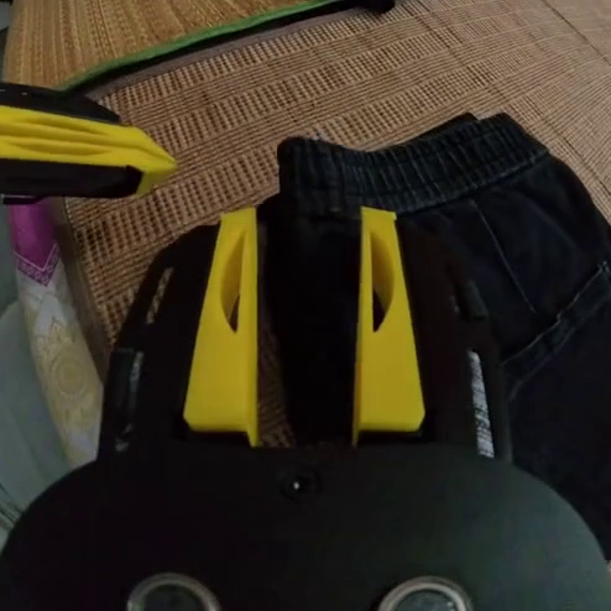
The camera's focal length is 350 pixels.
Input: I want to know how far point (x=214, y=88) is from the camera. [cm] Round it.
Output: Approximately 27 centimetres
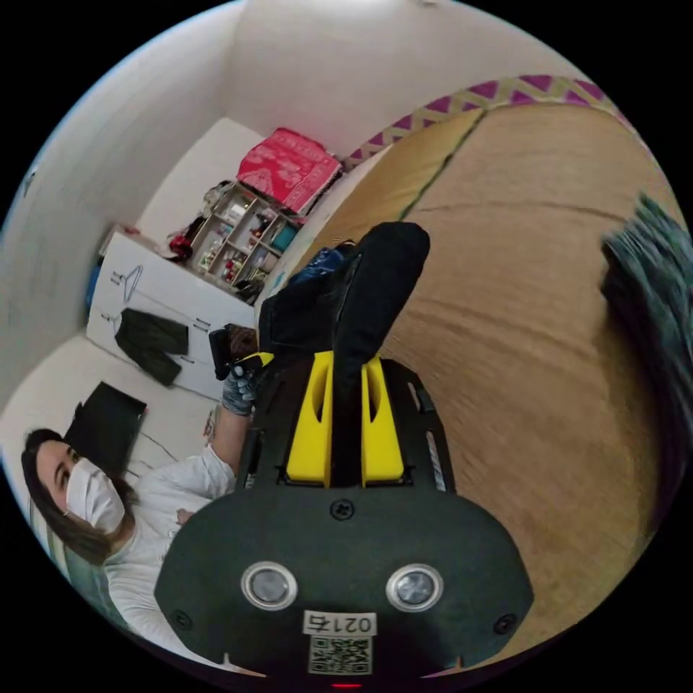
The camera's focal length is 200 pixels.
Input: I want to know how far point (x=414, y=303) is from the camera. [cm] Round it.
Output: Approximately 39 centimetres
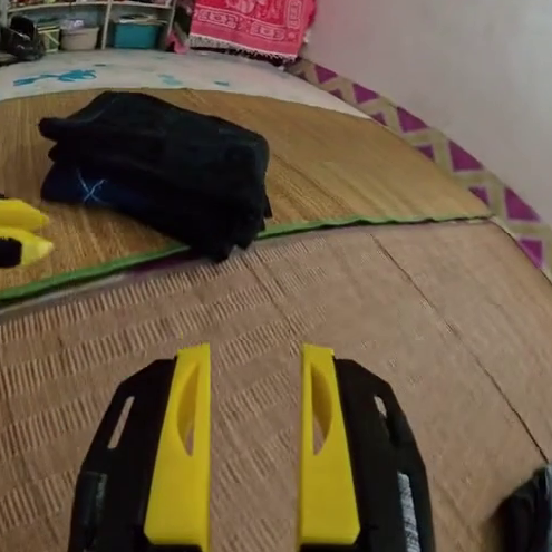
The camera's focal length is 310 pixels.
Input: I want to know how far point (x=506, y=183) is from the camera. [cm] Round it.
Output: Approximately 144 centimetres
